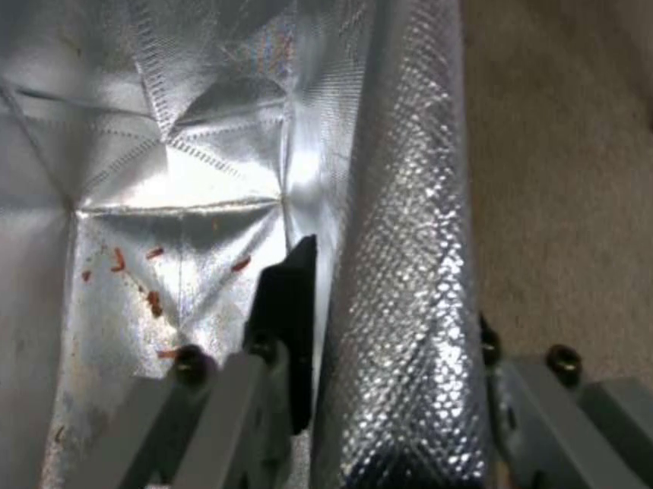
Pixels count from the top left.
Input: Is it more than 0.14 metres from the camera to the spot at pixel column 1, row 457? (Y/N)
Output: Y
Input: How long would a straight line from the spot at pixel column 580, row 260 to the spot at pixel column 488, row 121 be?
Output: 0.156 metres
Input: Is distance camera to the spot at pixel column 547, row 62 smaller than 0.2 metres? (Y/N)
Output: N
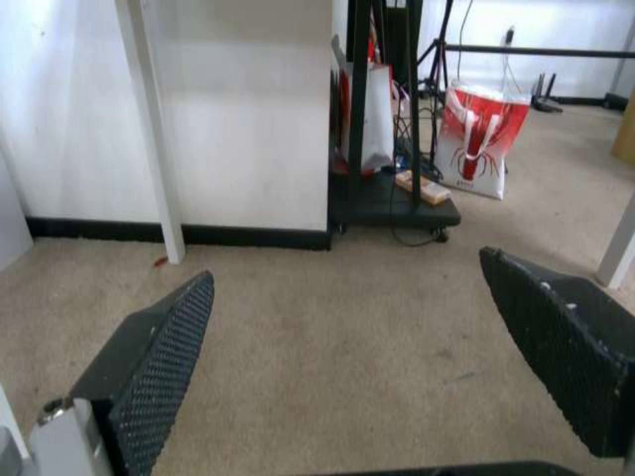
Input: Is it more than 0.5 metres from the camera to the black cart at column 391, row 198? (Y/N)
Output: Y
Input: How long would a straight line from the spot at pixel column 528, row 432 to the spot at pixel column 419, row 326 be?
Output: 0.248 metres
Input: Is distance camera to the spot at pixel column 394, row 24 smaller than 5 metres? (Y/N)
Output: Y
